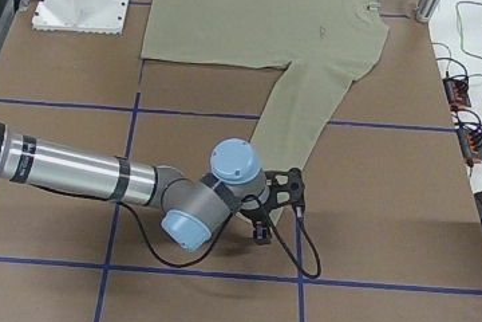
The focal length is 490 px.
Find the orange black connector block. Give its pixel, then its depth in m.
(458, 94), 1.375 m
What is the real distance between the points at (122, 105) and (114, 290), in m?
0.470
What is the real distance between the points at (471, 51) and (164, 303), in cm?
119.9
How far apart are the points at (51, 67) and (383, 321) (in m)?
1.004
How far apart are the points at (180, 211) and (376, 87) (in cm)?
75.1
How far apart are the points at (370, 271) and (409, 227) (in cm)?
14.2
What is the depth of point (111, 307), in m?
0.977
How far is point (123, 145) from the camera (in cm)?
119.3
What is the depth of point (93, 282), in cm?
100.5
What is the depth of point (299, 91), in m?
1.289
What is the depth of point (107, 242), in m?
1.054
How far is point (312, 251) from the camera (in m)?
1.037
